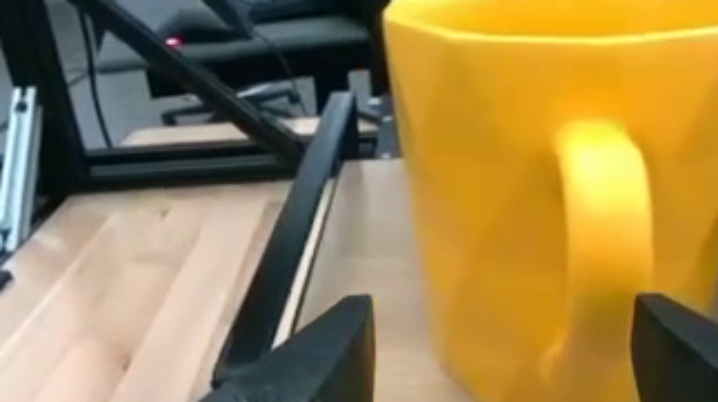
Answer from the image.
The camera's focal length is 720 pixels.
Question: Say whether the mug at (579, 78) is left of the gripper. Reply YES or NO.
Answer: NO

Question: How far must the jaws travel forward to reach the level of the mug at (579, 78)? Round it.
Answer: ~4 cm

